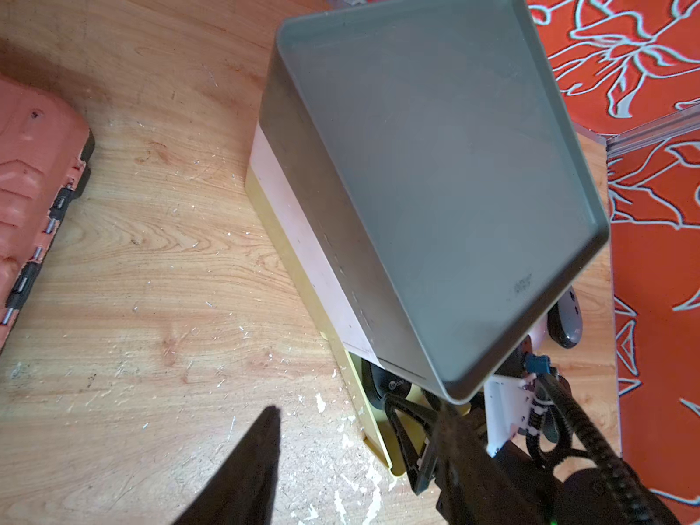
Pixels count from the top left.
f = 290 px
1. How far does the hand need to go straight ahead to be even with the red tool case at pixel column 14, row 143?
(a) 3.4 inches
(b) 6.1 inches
b
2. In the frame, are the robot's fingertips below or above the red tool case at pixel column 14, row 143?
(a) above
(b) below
b
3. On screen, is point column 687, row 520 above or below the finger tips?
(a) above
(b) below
b
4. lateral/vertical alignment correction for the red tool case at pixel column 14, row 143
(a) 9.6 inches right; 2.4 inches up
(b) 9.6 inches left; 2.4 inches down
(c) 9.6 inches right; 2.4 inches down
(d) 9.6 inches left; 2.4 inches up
d
